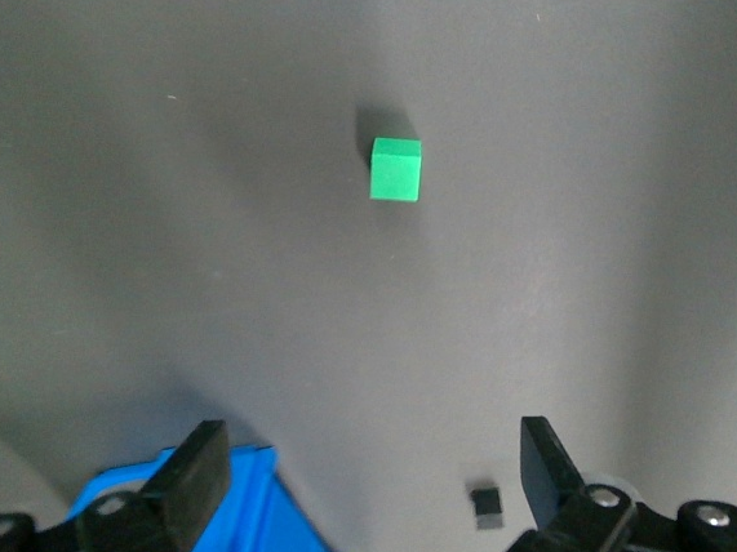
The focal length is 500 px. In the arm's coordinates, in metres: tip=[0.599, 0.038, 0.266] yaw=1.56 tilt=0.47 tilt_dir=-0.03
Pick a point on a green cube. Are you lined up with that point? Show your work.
Green cube: at (396, 156)
Where the gripper would land: (395, 173)
Error right in the image ≈ 0.001 m
Error up in the image ≈ 0.013 m
Image right, in the arm's axes = (cos(yaw), sin(yaw)) = (cos(1.56), sin(1.56)) = (0.011, 1.000)
Image up, in the arm's axes = (-sin(yaw), cos(yaw)) = (-1.000, 0.011)
Move = error right × image right + error up × image up = 0.001 × (0.011, 1.000) + 0.013 × (-1.000, 0.011) = (-0.013, 0.001) m
Target = tip + move = (0.599, 0.038) + (-0.013, 0.001) = (0.586, 0.039) m
Distance to move = √((-0.013)² + 0.001²) = 0.013 m
Lined up (within 0.02 m)? 0.013 < 0.02, so yes
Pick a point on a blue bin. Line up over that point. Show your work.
Blue bin: at (258, 528)
Where the gripper would land: (395, 173)
Error right in the image ≈ -0.149 m
Error up in the image ≈ -0.355 m
Image right, in the arm's axes = (cos(yaw), sin(yaw)) = (cos(1.56), sin(1.56)) = (0.011, 1.000)
Image up, in the arm's axes = (-sin(yaw), cos(yaw)) = (-1.000, 0.011)
Move = error right × image right + error up × image up = -0.149 × (0.011, 1.000) + (-0.355) × (-1.000, 0.011) = (0.353, -0.153) m
Target = tip + move = (0.599, 0.038) + (0.353, -0.153) = (0.952, -0.115) m
Distance to move = √(0.353² + (-0.153)²) = 0.385 m
Lined up before the move (within 0.02 m)? 0.385 ≥ 0.02, so no
